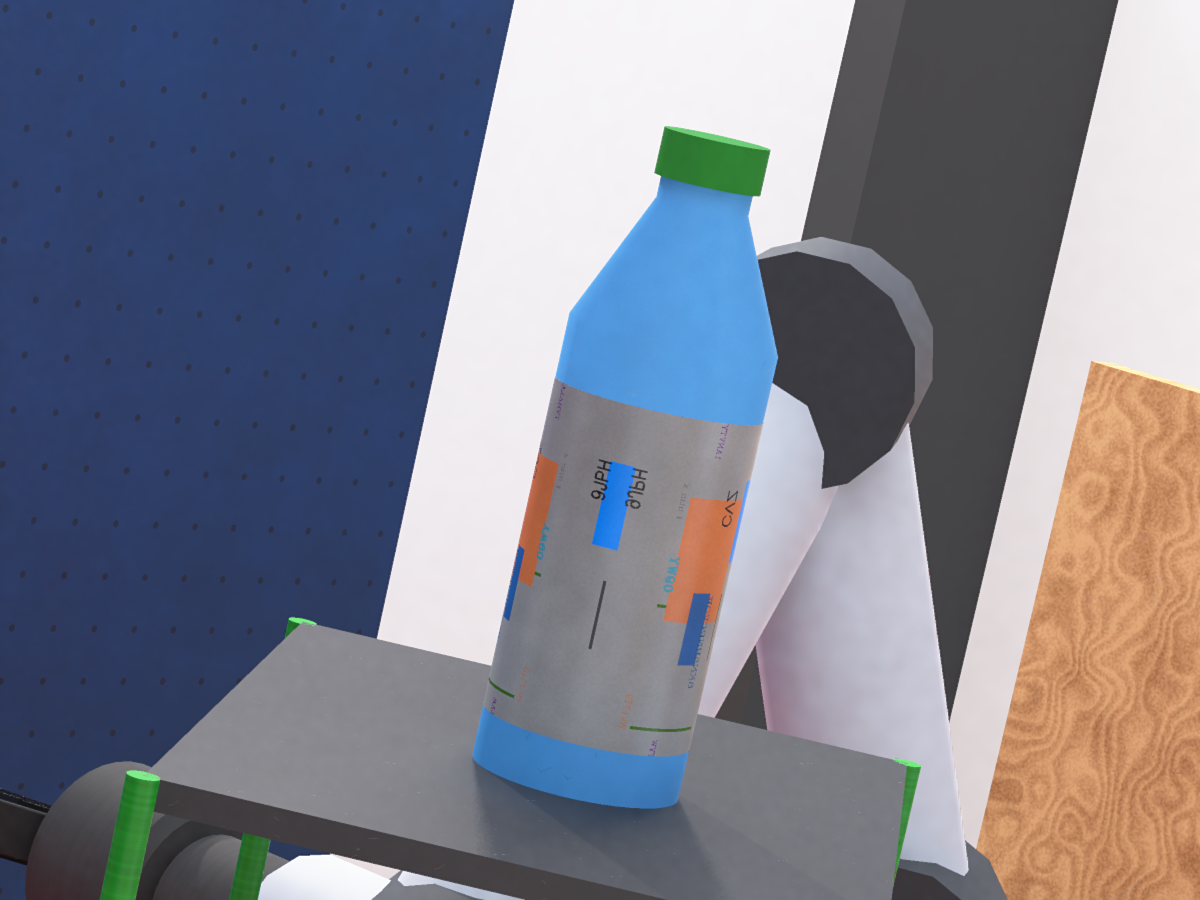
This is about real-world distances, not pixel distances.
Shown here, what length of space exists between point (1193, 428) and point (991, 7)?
229.2 centimetres

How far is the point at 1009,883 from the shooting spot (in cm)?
236.2

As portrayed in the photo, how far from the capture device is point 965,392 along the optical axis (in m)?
4.680

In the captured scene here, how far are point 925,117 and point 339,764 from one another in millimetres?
3393

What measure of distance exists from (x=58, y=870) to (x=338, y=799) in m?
0.425

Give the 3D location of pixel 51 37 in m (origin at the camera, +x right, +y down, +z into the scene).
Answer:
(-0.267, -0.201, 2.113)

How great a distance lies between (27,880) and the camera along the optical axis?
153.9 centimetres

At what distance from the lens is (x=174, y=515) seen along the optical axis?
2256 millimetres

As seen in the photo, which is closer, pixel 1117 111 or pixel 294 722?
pixel 294 722

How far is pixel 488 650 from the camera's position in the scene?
511.3 centimetres

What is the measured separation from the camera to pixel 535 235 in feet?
16.655

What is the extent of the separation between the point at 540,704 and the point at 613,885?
100 millimetres

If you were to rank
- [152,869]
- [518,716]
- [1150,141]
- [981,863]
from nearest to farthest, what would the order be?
[518,716] → [152,869] → [981,863] → [1150,141]

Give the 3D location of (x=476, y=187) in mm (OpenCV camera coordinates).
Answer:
(-146, -309, 5116)

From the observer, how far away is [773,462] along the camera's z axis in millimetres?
1529

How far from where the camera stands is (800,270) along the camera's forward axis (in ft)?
5.042

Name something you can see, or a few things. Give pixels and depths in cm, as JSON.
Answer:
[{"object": "bottle", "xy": [637, 495], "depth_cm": 117.5}]

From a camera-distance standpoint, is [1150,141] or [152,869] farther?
[1150,141]
